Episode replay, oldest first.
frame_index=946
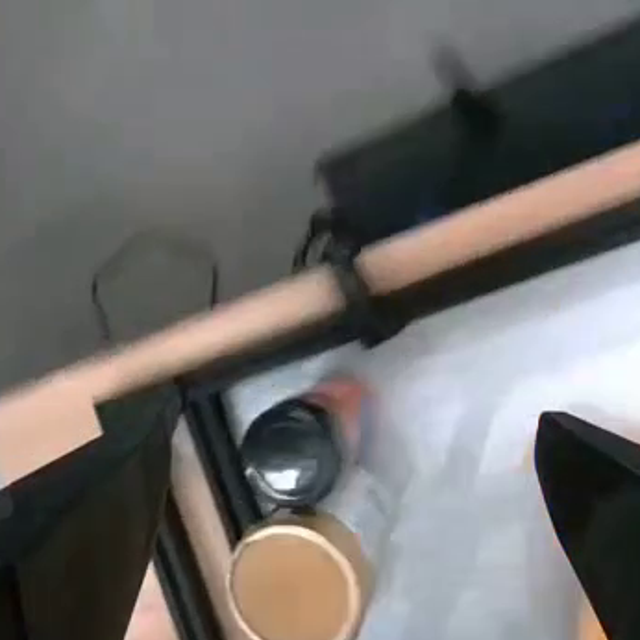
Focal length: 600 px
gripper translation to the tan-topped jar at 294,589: 1.5cm to the left, 13.1cm down and 10.6cm forward.
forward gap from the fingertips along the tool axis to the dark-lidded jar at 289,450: 12.5cm.
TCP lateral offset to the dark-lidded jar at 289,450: 1.7cm to the left.
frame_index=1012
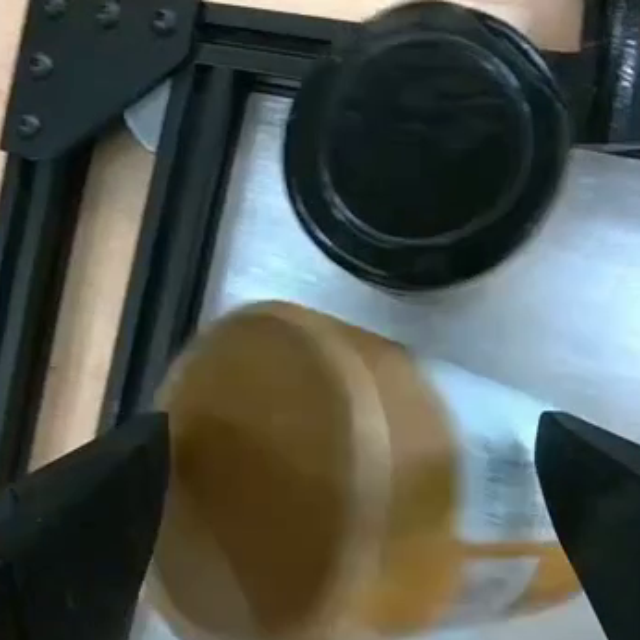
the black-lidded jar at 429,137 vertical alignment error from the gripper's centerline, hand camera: 5.3cm up.
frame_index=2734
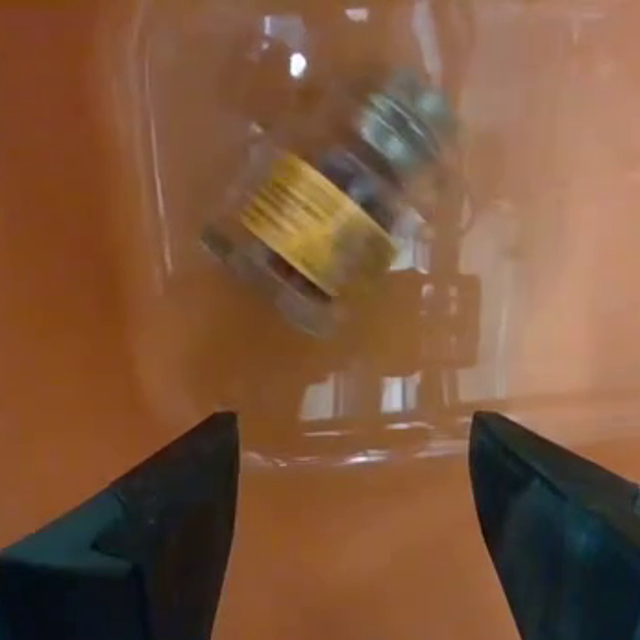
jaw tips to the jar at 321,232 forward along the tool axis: 5.6cm.
